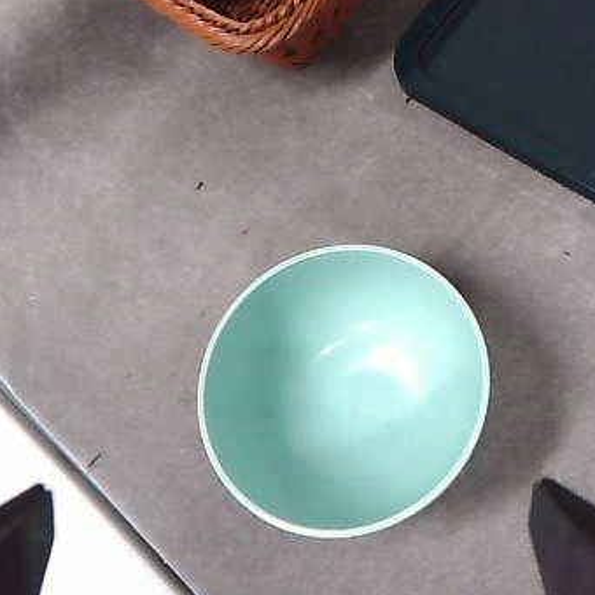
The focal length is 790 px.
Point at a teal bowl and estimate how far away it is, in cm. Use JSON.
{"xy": [345, 389], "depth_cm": 36.4}
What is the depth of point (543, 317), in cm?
35.1
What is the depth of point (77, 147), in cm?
47.8
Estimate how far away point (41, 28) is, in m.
0.525
